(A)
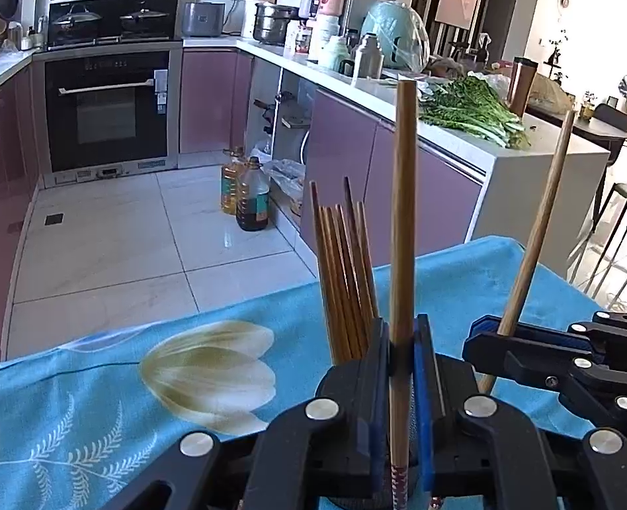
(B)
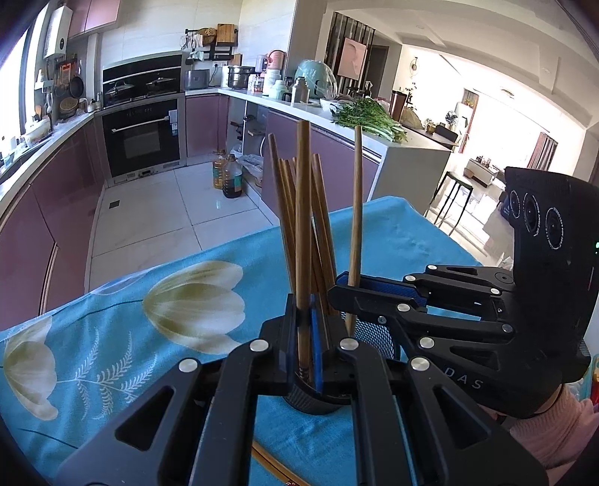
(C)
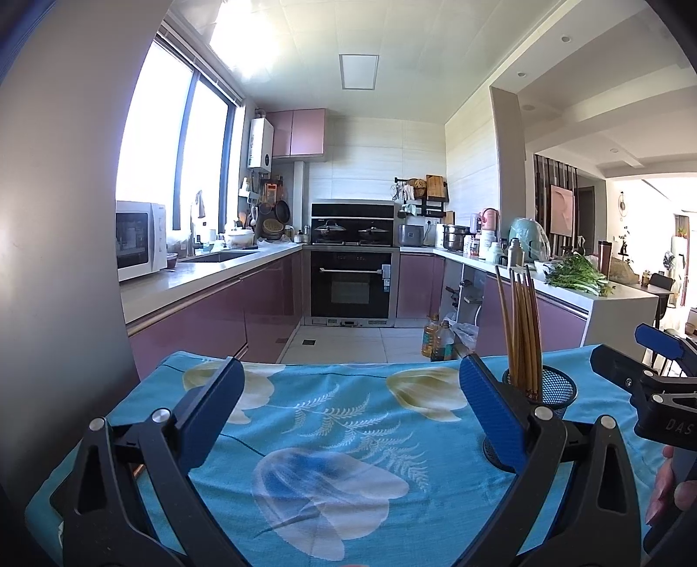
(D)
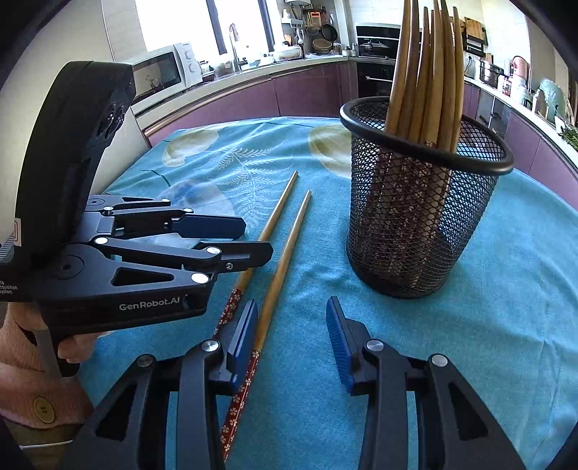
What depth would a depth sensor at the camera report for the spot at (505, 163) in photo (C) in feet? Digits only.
5.3
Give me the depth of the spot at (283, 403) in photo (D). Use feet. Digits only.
0.3
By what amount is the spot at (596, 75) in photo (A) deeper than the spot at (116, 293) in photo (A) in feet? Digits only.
8.5
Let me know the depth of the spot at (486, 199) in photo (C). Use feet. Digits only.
6.3
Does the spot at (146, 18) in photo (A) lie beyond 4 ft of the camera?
yes
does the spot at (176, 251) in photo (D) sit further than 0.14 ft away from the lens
yes
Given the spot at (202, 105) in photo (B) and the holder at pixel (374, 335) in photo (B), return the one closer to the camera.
holder at pixel (374, 335) in photo (B)
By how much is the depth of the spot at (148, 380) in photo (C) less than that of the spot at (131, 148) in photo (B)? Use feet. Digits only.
4.1
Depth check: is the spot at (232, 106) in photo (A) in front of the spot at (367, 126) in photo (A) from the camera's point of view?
no
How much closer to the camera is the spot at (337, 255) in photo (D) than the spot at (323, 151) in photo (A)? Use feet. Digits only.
4.2
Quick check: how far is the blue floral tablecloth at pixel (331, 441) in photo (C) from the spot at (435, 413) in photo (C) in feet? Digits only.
0.5
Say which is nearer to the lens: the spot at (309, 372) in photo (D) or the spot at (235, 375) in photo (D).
spot at (235, 375) in photo (D)
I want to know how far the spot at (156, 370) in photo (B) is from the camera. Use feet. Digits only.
0.6
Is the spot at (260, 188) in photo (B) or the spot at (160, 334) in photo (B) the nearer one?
spot at (160, 334) in photo (B)
